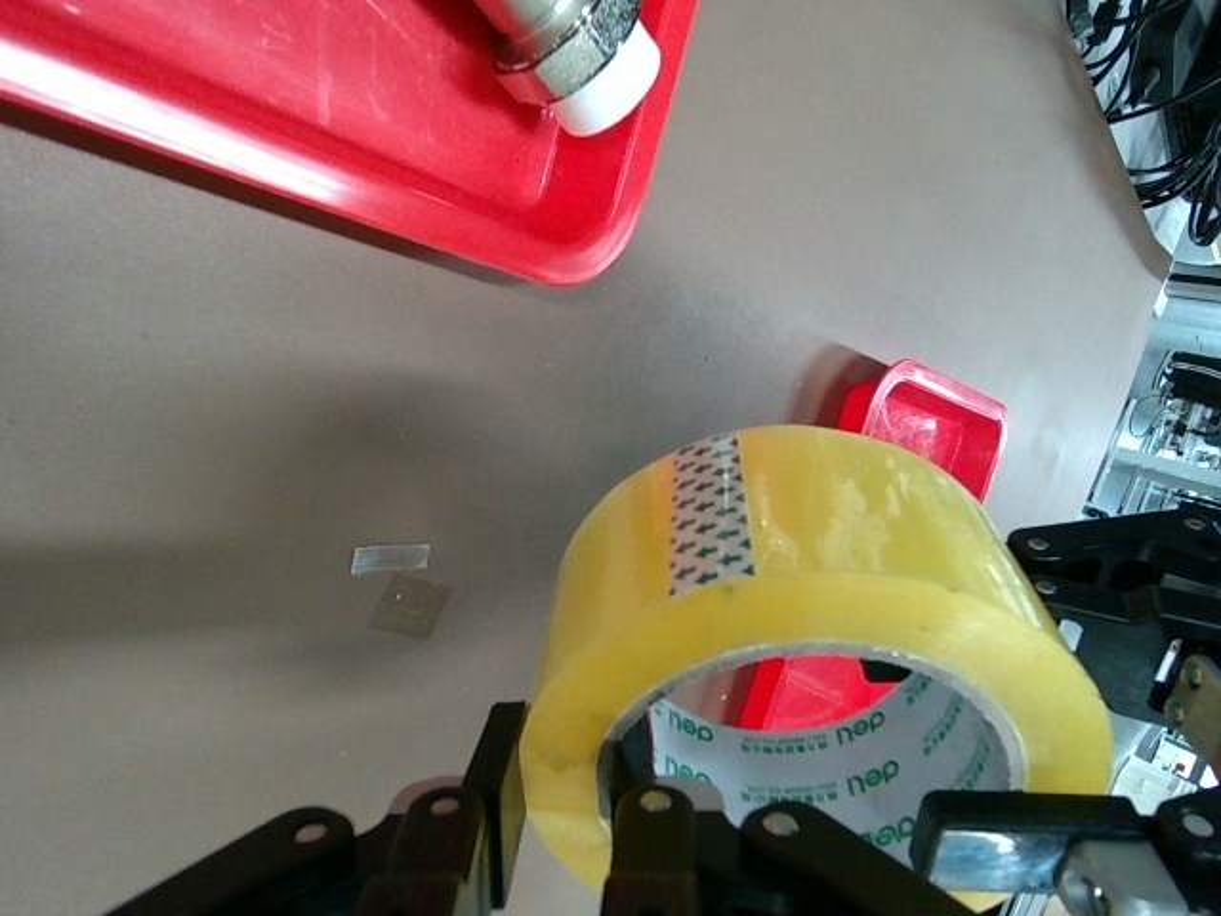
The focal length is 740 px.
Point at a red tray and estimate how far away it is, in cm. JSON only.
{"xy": [363, 109], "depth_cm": 22.5}
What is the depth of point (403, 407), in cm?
26.7
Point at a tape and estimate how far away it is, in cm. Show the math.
Position in the image: (769, 542)
Endpoints: (540, 668), (1051, 623)
Apparent size = √((1051 − 540)² + (668 − 623)²) = 513 px
True size ≈ 8.6 cm
Distance = focal length × true size / apparent size = 740 × 8.6 / 513 = 12.4 cm
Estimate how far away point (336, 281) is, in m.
0.24
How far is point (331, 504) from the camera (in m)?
0.26
